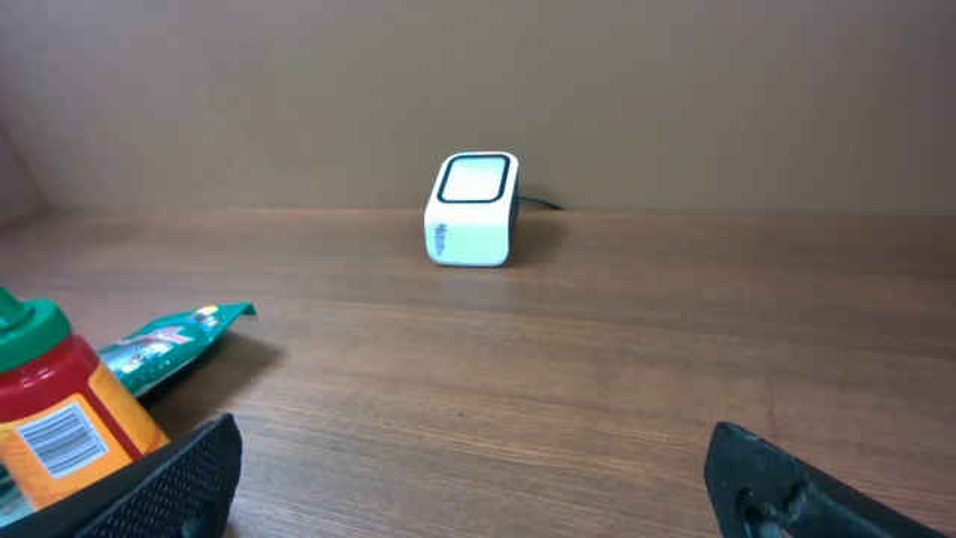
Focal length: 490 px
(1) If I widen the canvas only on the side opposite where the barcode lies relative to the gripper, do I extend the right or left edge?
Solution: Right
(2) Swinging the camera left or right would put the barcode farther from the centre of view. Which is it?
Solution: Right
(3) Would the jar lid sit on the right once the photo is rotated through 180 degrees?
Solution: Yes
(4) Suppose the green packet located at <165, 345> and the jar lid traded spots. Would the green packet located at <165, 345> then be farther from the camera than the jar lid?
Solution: No
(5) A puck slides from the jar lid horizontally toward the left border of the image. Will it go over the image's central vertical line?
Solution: No
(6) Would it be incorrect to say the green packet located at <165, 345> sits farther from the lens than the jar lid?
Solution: No
